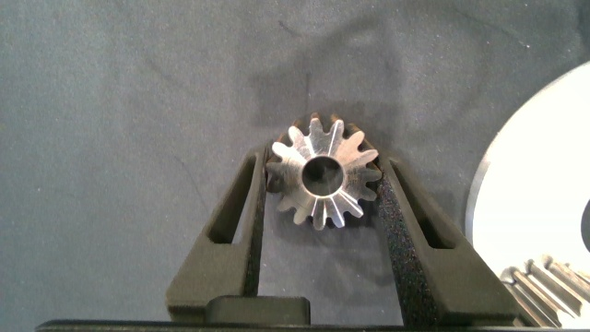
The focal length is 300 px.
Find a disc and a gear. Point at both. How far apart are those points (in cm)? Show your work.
Disc: pixel (529, 195), depth ≈ 12.3 cm
Gear: pixel (323, 171), depth ≈ 11.9 cm
Offset in the image plane ≈ 8.7 cm
Depth offset = 12.3 − 11.9 = 0.4 cm
Total distance = √(offset in the image plane² + depth offset²) = √(8.7² + 0.4²) = 8.7 cm
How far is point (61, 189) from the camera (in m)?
0.143
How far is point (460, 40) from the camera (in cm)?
11.7
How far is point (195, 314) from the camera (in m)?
0.064
